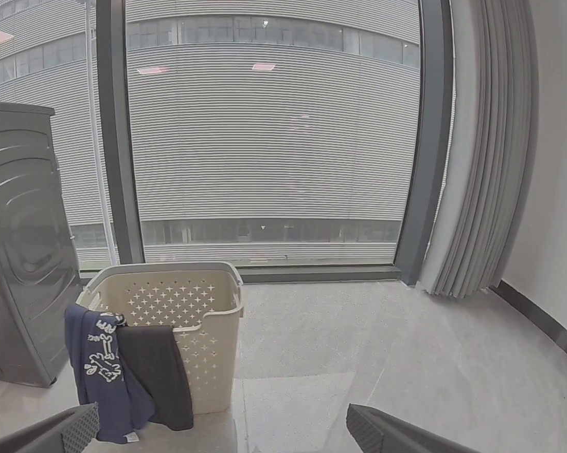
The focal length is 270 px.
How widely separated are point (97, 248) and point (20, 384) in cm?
80.0

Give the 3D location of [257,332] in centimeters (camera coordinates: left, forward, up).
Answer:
(8.9, 96.8, -40.3)

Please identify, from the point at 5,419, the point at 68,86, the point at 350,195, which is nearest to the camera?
the point at 5,419

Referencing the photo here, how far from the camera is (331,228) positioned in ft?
4.782

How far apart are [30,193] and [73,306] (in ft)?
1.328

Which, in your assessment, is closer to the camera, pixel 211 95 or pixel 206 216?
pixel 211 95

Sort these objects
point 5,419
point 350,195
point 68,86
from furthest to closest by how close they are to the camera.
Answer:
1. point 350,195
2. point 68,86
3. point 5,419

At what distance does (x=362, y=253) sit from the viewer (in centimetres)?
155.7

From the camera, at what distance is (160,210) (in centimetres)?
121.0

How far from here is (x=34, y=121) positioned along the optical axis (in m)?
0.552

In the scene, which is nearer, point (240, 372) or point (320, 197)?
point (240, 372)

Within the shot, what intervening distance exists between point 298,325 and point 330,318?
0.153 metres

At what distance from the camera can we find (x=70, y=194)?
104.5 centimetres

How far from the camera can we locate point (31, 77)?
832 millimetres

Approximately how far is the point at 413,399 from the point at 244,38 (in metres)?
1.512

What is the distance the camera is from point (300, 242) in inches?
56.73

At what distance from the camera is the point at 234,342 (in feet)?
1.778

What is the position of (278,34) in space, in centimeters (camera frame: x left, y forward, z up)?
(-1.7, 111.0, 86.6)

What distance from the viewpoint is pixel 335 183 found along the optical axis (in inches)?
54.58

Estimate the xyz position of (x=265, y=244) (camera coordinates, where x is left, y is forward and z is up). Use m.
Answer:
(0.090, 1.395, -0.090)

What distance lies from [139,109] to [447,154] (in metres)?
1.466

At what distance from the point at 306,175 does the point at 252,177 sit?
0.857 feet

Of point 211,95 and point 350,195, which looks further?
point 350,195
